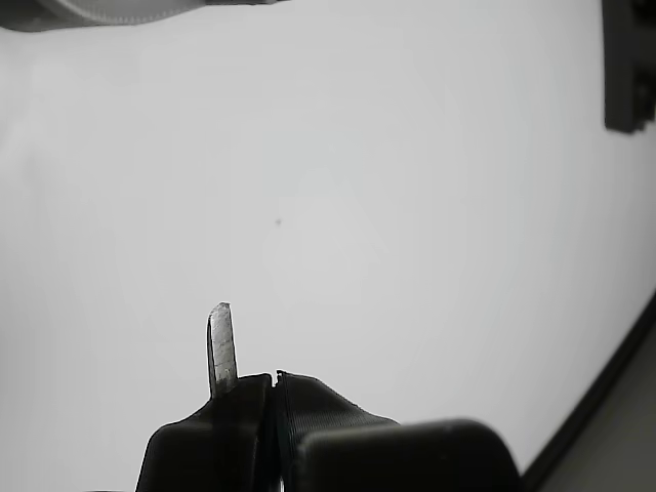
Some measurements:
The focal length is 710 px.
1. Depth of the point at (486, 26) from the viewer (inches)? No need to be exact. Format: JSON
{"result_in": 13}
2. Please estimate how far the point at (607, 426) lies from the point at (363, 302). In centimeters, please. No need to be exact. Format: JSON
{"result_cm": 53}
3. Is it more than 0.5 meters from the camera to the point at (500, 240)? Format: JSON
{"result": false}
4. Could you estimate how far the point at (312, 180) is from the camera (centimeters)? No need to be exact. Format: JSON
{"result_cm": 26}
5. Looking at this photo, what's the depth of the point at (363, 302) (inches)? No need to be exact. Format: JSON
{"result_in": 12}
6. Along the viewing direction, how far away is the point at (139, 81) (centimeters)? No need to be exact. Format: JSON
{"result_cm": 19}
